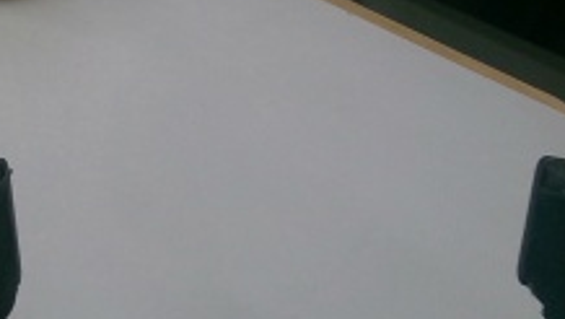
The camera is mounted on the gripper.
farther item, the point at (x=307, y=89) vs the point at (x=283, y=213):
the point at (x=307, y=89)
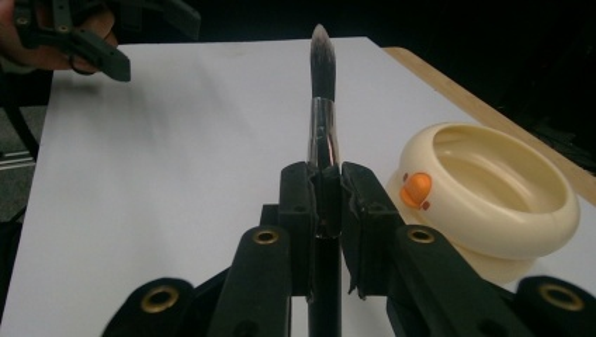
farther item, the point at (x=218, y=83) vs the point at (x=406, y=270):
the point at (x=218, y=83)
